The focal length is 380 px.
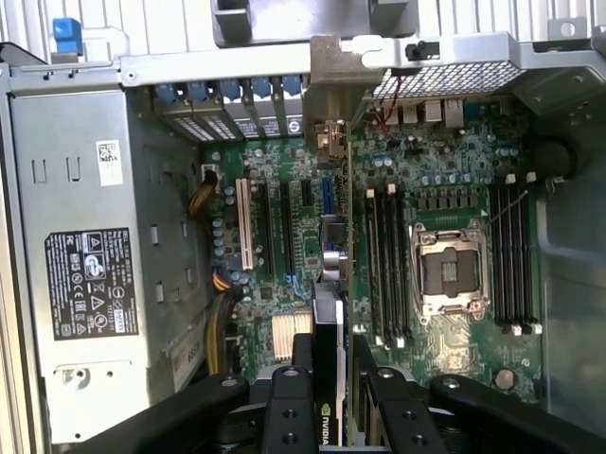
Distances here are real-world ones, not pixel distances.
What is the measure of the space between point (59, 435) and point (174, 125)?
21.7cm

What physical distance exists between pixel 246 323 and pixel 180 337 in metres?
0.10

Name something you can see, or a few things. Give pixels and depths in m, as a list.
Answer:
- gpu [332,312]: 0.140 m
- memory sockets [383,265]: 0.365 m

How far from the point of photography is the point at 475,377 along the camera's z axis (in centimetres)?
37.5

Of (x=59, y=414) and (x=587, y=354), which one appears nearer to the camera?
(x=59, y=414)

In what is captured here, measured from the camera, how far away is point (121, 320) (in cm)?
22.1

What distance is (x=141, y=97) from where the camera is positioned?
233 millimetres

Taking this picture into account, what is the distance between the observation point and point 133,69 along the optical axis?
20.7 centimetres

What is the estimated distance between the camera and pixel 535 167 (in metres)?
0.36

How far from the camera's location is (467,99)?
34.0 cm

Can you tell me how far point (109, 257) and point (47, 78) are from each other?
0.11 metres

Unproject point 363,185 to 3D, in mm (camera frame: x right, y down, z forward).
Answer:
(57, -44, 362)

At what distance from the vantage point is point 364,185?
1.187 ft

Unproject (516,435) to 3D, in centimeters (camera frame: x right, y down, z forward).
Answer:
(5.1, 4.9, 8.9)

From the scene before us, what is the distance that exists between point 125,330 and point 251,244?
151 mm

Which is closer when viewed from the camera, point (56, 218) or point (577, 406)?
point (56, 218)

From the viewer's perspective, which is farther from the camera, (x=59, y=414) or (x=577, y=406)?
(x=577, y=406)

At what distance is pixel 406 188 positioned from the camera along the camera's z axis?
0.36 metres
